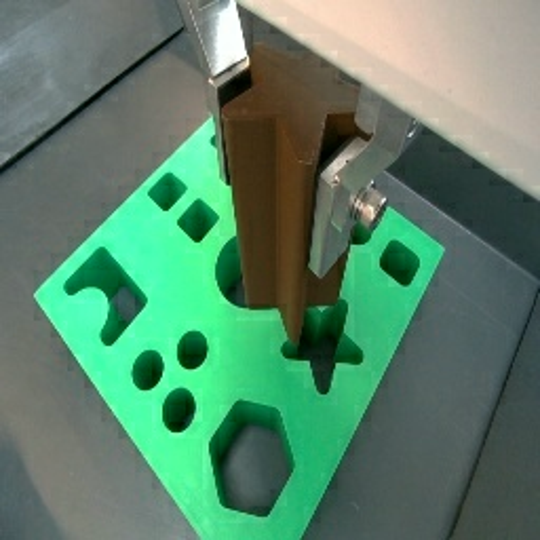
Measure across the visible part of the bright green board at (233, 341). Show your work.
True size: about 23.8 cm
Endpoints: (70, 258), (365, 408)
Size in the image = sqrt((365 - 70)^2 + (408 - 258)^2) = 331 px
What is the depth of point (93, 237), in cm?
27.0
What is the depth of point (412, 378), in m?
0.269
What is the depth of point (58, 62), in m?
0.396
